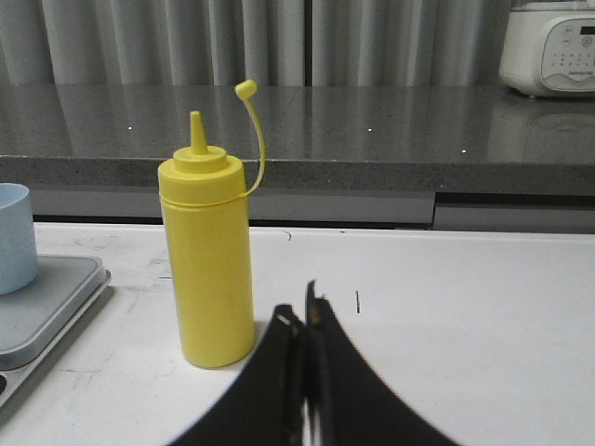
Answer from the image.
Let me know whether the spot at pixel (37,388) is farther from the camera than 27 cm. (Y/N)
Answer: Y
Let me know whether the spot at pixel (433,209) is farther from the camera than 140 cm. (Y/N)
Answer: N
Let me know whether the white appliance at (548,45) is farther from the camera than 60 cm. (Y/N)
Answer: Y
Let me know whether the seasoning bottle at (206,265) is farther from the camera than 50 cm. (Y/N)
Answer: N
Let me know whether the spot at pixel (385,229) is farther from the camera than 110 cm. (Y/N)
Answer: N
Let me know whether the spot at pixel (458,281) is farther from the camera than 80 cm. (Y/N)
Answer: N
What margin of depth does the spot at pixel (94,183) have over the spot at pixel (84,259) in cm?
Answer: About 14.1 cm further away.
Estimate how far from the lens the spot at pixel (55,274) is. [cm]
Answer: That's 43.7 cm.
